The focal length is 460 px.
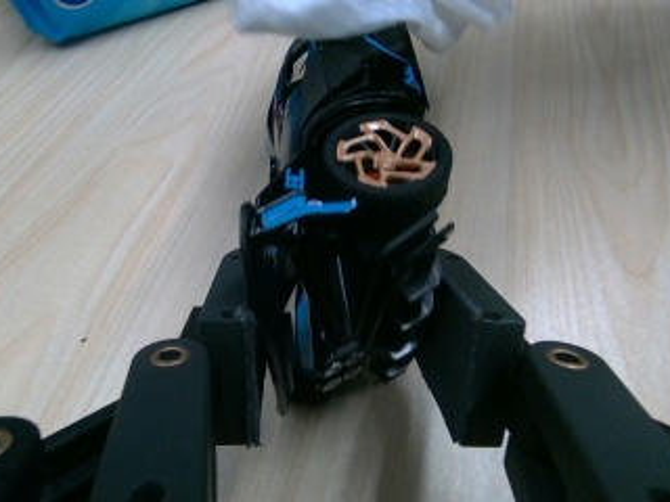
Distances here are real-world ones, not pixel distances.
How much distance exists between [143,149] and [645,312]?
18.1 centimetres

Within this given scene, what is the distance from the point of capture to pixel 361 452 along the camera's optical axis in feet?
0.36

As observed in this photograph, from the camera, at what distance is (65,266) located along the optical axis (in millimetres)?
145

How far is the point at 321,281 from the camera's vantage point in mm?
73

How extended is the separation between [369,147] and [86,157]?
6.11 inches

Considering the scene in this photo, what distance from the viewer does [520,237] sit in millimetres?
148

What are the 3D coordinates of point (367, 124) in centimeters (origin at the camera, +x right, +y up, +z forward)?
(0.5, 1.9, 6.8)

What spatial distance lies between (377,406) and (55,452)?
0.08m

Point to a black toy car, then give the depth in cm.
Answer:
(348,260), 7.0 cm

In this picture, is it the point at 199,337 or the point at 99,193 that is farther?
the point at 99,193

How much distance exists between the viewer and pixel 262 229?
0.214 ft

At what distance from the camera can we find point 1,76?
21.8 centimetres

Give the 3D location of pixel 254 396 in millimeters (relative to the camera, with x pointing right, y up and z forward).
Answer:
(-13, -24, 74)

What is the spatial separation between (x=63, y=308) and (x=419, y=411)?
0.11m

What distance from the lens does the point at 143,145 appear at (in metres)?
0.18

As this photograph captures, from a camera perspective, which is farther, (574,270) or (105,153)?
(105,153)

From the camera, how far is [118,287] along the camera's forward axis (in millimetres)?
139

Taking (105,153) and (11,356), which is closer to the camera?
(11,356)
